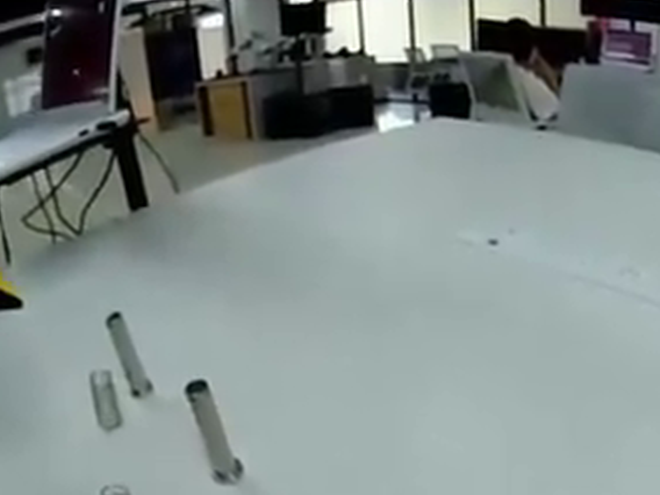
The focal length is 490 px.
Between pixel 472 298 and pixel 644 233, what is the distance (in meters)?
0.264

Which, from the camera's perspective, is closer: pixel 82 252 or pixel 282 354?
pixel 282 354

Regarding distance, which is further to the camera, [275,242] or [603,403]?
[275,242]

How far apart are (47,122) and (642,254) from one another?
84.3 centimetres

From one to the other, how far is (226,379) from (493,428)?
169mm

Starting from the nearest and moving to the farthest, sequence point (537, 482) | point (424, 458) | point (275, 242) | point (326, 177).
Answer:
point (537, 482)
point (424, 458)
point (275, 242)
point (326, 177)

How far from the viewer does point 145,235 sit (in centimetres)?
60.4

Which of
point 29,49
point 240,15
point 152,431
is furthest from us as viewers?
point 240,15

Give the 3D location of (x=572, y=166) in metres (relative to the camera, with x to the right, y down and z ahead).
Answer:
(0.397, -0.147, 0.743)

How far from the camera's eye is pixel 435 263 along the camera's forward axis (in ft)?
1.427

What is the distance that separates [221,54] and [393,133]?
5544 mm

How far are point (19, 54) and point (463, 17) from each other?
5159 millimetres

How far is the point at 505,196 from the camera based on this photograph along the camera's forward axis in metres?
0.601

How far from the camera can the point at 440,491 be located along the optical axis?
0.675 ft

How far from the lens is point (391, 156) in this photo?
85.1 cm

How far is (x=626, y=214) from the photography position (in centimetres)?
52.1

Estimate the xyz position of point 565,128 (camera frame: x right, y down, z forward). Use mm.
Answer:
(534, -292, 1028)

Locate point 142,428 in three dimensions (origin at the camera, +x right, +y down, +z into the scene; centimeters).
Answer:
(-11.5, 10.6, 26.9)

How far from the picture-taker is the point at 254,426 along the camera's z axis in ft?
0.865

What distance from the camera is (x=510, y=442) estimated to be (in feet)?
0.747

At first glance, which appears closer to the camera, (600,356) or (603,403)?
(603,403)

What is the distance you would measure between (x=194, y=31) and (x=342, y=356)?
20.802ft

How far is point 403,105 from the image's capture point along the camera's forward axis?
5668 millimetres
